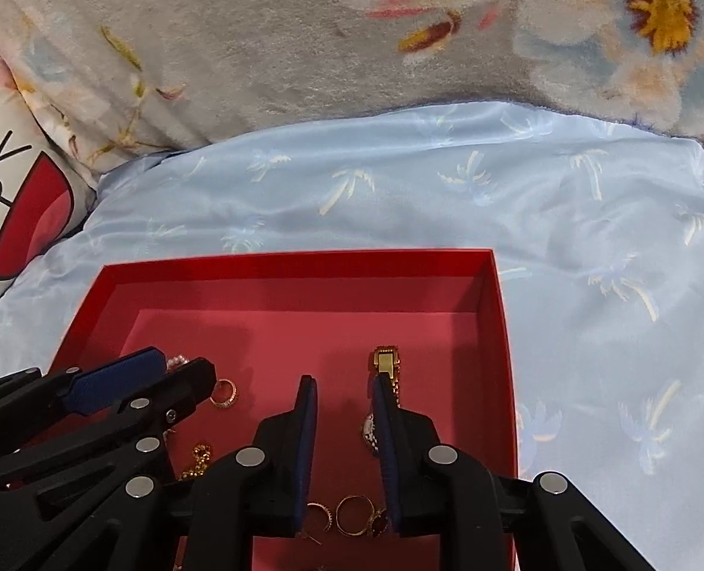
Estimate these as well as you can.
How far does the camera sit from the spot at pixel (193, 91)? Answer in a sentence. The spot at pixel (193, 91) appears at a camera distance of 30.5 cm.
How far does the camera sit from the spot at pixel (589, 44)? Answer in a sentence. The spot at pixel (589, 44) appears at a camera distance of 19.0 cm.
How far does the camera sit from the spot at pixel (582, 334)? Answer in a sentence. The spot at pixel (582, 334) appears at a camera distance of 17.1 cm.
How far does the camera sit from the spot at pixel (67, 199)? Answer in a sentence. The spot at pixel (67, 199) appears at a camera distance of 39.6 cm.
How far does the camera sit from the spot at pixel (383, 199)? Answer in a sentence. The spot at pixel (383, 199) appears at a camera distance of 24.2 cm.
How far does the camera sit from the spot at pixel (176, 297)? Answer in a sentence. The spot at pixel (176, 297) appears at a camera distance of 22.1 cm.
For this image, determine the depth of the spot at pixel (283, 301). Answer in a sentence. Looking through the camera, the spot at pixel (283, 301) is about 20.9 cm away.
